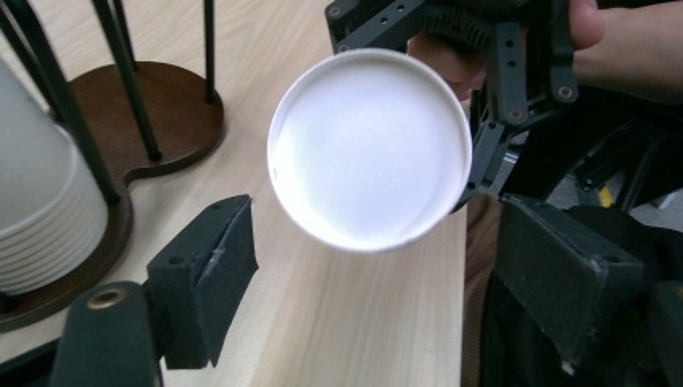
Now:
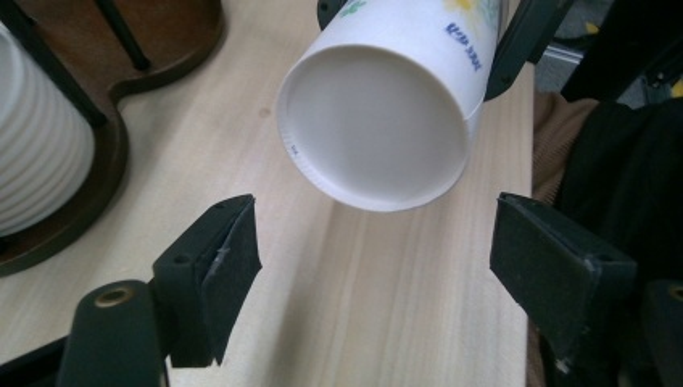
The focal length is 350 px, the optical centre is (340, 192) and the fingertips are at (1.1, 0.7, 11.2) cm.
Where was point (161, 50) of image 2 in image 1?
[172, 146]
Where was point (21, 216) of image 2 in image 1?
[38, 278]
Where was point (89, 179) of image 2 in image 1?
[97, 249]
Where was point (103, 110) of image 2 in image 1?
[118, 191]
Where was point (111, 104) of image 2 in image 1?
[125, 186]
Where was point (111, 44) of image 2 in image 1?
[132, 139]
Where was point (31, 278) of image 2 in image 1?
[29, 334]
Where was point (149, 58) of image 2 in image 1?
[160, 152]
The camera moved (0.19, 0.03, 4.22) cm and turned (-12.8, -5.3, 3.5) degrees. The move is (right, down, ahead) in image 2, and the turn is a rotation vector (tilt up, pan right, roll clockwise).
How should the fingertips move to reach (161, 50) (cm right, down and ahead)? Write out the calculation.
Same point in image 1: (172, 146)
Lens distortion: small
With the camera's turn undone = (172, 146) rotated by (12.8, 5.3, -3.5) degrees = (198, 76)
Disparity in x = 198 - 161 = 37 px
Pixels from centre = 198 - 340 = -142 px
Depth = (focal length * move right - pixels from centre * move ahead) / disparity = (350 * 0.19 - (-142) * 4.22) / 37 = (66.5 - (-599.24)) / 37 = 665.74 / 37 = 18.0 cm
Right of the camera = (x - centre x) * depth / focal length = (161 - 340) * 18.0 / 350 = -9.2 cm
Down from the camera = (y - centre y) * depth / focal length = (50 - 192) * 18.0 / 350 = -7.3 cm
Offset = (right, down, depth) - fingertips = (-9.2, -7.3, 18.0) - (1.1, 0.7, 11.2) = (-10.3, -8.0, 6.8) cm
Between the fingers? no
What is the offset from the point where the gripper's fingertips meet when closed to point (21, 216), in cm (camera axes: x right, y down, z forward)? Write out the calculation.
Same point in image 1: (38, 278)
Lens distortion: small
With the camera's turn undone = (38, 278) rotated by (12.8, 5.3, -3.5) degrees = (102, 210)
Disparity in x = 102 - 21 = 81 px
Pixels from centre = 102 - 340 = -238 px
Depth = (focal length * move right - pixels from centre * move ahead) / disparity = (350 * 0.19 - (-238) * 4.22) / 81 = (66.5 - (-1004.36)) / 81 = 1070.86 / 81 = 13.2 cm
Right of the camera ≈ -12.2 cm
Down from the camera ≈ 0.9 cm
Offset = (right, down, depth) - fingertips = (-12.2, 0.9, 13.2) - (1.1, 0.7, 11.2) = (-13.3, 0.2, 2.0) cm
Between the fingers? no
